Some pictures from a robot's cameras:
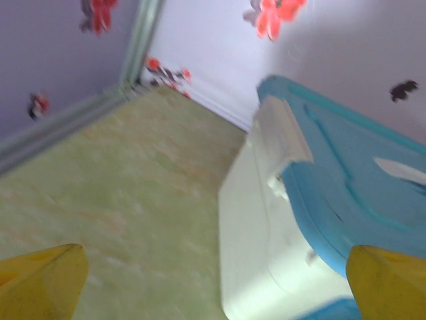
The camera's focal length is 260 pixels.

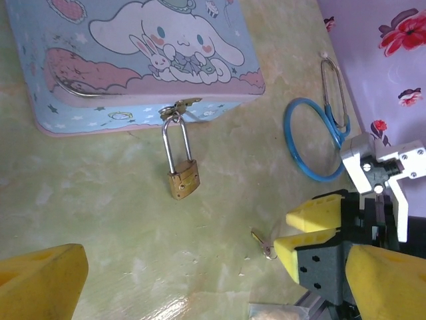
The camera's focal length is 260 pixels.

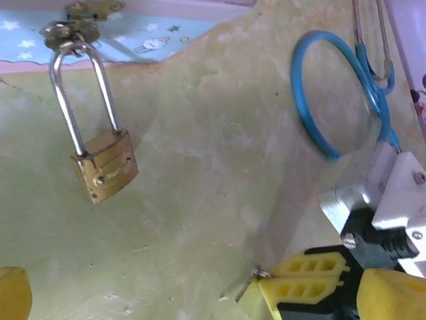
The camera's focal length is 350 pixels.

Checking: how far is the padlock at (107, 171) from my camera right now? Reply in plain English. Maybe 16.0 cm.
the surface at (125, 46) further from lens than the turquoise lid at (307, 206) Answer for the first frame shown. yes
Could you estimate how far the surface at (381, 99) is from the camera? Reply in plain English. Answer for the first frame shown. 47.0 cm.
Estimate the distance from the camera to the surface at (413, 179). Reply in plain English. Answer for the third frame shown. Close to 15.7 cm.
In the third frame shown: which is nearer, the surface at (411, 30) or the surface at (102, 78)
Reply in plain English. The surface at (102, 78) is closer.
